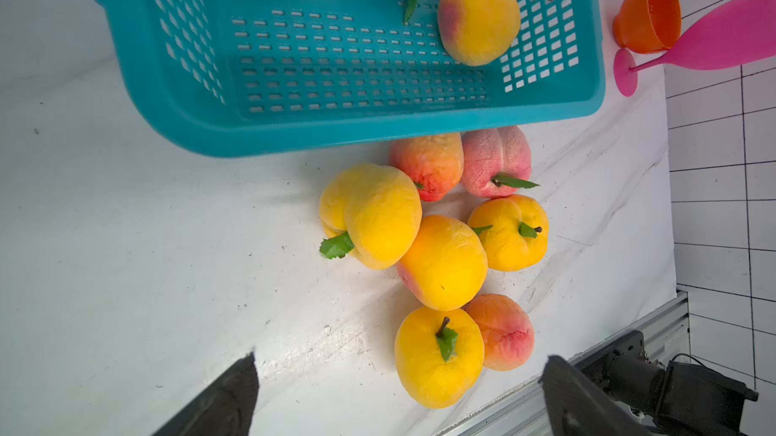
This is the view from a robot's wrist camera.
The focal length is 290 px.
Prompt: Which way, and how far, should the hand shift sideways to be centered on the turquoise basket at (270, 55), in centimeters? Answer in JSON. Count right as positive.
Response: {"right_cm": -9.6}

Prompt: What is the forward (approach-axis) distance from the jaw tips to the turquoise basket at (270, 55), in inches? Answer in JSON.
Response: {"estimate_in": 7.6}

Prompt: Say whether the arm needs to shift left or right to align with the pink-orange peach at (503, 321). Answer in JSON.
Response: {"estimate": "right"}

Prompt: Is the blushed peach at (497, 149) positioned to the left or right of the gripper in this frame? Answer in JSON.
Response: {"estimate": "right"}

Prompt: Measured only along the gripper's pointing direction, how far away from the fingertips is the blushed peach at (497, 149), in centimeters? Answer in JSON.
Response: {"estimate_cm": 19.0}

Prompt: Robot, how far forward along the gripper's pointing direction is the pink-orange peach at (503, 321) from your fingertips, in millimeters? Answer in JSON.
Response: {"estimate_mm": 132}

